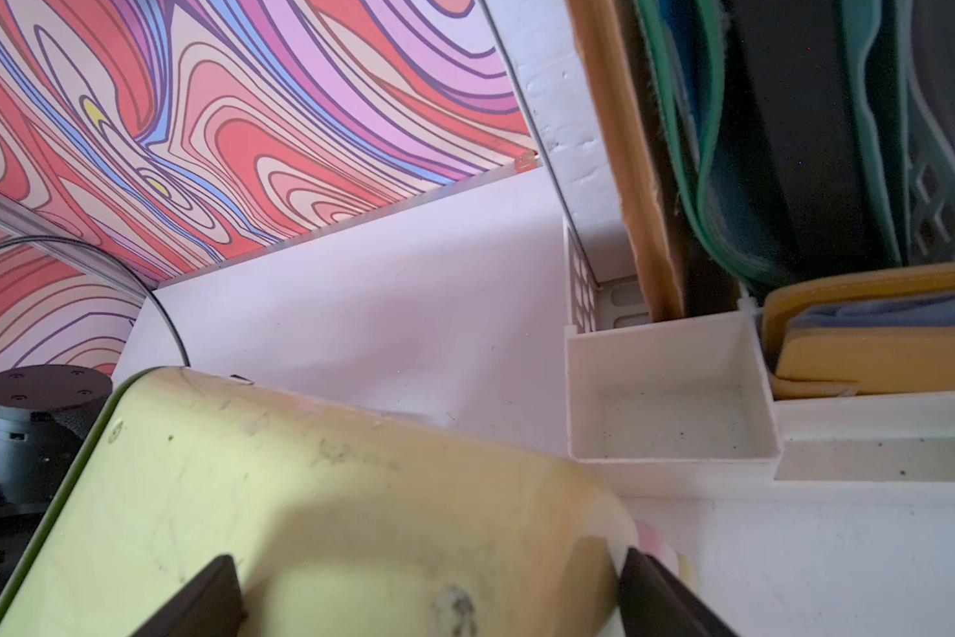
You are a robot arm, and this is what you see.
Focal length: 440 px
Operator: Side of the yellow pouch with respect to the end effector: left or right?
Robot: right
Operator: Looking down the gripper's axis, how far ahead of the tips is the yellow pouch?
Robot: 3.5 in
